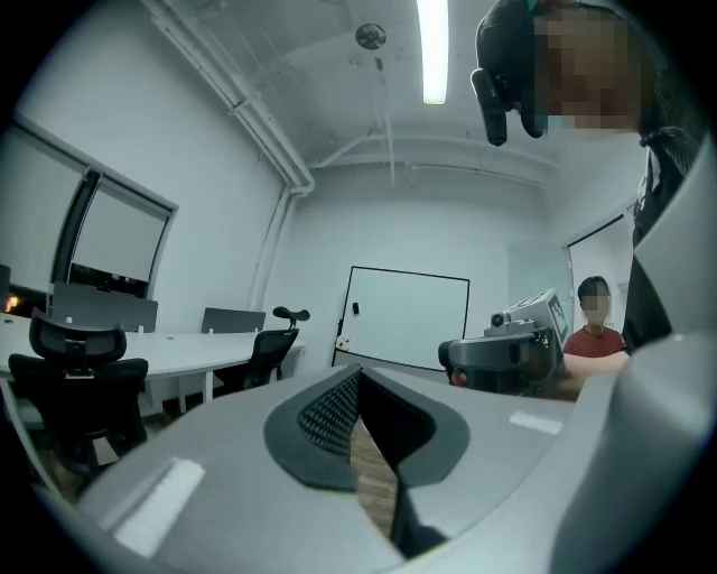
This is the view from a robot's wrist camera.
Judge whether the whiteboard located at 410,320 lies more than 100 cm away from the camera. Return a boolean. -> true
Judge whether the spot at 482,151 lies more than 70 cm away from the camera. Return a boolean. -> true
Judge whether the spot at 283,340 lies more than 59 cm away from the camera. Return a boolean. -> true
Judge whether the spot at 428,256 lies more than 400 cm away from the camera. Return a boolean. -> false
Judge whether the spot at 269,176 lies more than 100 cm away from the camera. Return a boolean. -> true
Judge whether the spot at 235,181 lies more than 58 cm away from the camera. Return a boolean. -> true
